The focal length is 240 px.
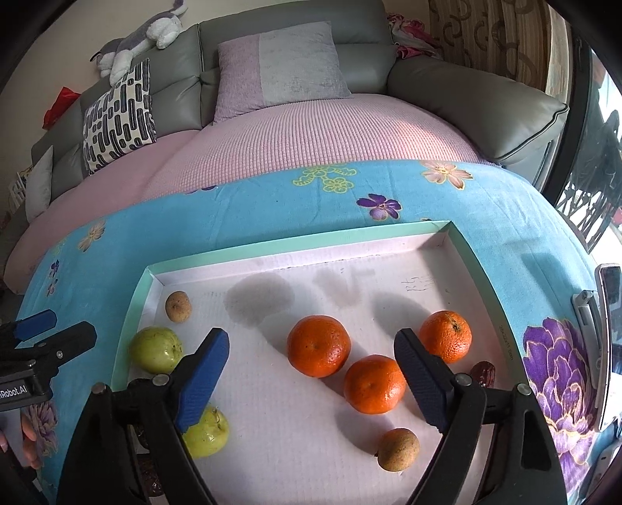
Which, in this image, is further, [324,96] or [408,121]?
[324,96]

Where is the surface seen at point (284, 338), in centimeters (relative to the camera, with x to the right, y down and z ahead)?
(-1.9, 5.2, 16.9)

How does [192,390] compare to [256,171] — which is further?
[256,171]

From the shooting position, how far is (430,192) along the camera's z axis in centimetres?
25.5

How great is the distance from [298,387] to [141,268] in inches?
9.18

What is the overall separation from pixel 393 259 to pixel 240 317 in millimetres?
138

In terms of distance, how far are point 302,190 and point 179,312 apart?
195mm

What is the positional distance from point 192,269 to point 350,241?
5.70 inches

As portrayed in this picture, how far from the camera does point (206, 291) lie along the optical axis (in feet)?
0.670

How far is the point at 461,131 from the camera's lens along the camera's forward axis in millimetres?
383

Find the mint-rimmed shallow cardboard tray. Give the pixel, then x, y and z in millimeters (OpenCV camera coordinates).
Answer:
[272, 245], at (-31, -18, 194)

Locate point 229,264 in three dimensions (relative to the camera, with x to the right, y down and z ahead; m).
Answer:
(-0.072, -0.002, 0.204)

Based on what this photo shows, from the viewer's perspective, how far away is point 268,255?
20.0 cm

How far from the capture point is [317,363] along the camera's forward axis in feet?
0.421

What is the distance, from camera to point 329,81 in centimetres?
52.0

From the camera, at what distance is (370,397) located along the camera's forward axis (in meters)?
0.112

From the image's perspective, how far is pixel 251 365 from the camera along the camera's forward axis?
0.157m

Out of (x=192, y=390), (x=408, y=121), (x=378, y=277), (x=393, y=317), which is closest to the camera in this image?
(x=192, y=390)
